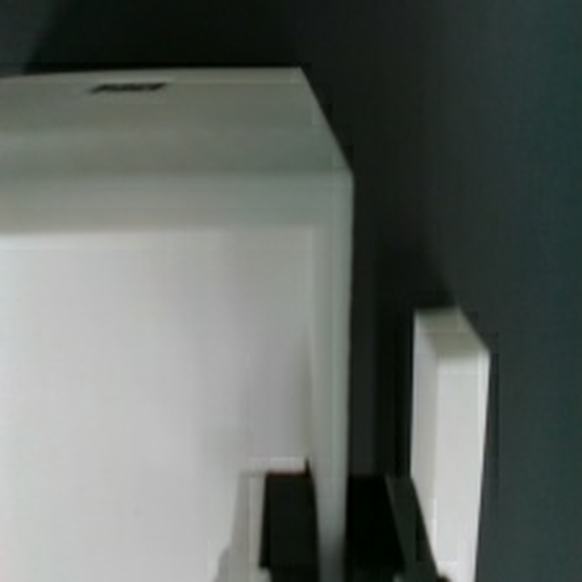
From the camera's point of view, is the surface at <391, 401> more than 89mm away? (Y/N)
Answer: Y
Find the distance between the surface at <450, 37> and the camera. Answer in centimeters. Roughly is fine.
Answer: about 17cm
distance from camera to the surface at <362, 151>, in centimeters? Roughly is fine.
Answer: about 18cm
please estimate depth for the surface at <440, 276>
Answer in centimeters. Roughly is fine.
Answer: about 19cm
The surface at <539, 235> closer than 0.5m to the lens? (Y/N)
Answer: Y
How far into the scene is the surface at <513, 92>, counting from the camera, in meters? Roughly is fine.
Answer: about 0.18m
